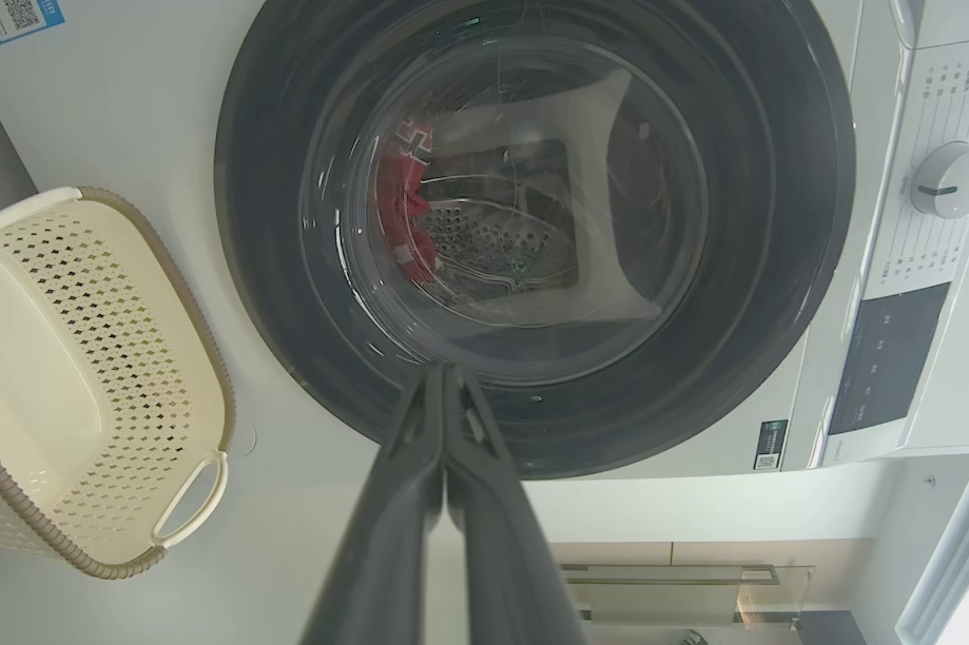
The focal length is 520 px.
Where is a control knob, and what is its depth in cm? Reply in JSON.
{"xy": [952, 181], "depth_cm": 33.9}
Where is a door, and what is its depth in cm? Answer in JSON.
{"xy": [264, 234], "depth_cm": 39.9}
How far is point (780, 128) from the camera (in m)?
0.32
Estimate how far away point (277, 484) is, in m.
0.56
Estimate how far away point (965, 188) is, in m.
0.34
